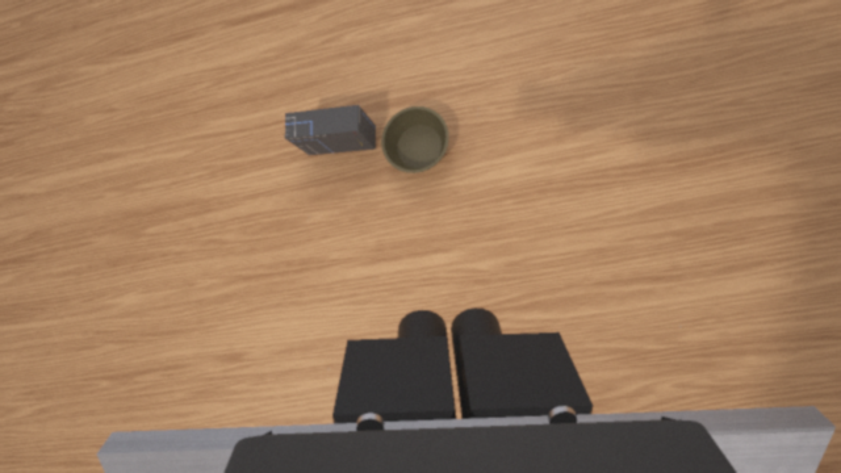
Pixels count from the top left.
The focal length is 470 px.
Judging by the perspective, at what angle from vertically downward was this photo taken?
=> 15°.
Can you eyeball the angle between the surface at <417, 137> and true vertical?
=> 90°.
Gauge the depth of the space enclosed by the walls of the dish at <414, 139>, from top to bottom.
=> 16 mm.
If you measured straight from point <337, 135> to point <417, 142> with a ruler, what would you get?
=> 63 mm.
